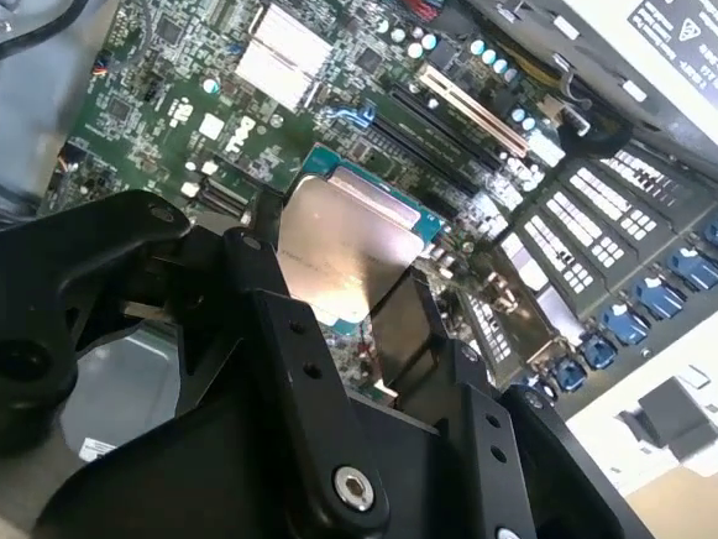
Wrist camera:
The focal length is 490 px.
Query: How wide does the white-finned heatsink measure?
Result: About 4.1 cm across.
